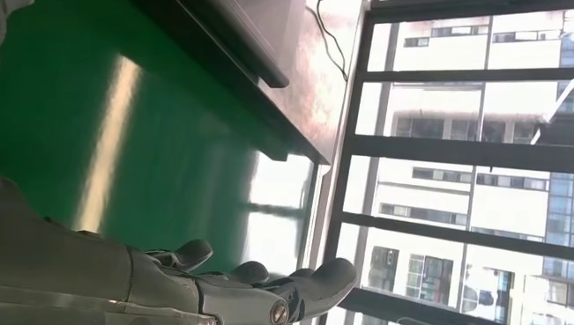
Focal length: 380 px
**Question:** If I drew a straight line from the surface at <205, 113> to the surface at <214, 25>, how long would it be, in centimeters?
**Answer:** 13 cm

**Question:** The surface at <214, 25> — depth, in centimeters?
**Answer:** 40 cm

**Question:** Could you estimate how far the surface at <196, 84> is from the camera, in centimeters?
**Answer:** 48 cm

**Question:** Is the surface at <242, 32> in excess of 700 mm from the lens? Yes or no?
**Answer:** no

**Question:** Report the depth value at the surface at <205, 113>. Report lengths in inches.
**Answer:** 20 in

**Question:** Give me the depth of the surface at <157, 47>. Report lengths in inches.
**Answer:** 16 in

